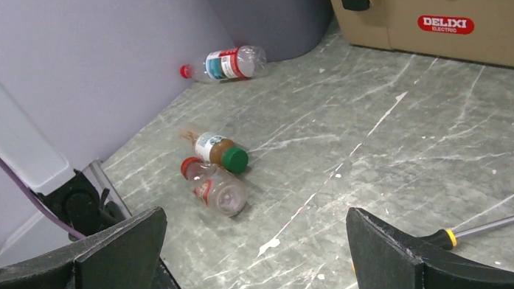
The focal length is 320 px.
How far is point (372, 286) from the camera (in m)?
0.112
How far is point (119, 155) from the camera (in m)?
0.728
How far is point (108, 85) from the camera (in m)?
0.702
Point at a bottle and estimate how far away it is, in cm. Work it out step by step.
Location: (220, 190)
Edges: (202, 201), (222, 169)
Size in pixels = sqrt((222 - 202)**2 + (201 - 169)**2) = 38 px
Real size ~ 5.6 cm
Depth = focal length * real size / size in pixels = 320 * 5.6 / 38 = 47.2 cm
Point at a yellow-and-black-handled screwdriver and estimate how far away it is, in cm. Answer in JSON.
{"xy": [443, 238], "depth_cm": 31.4}
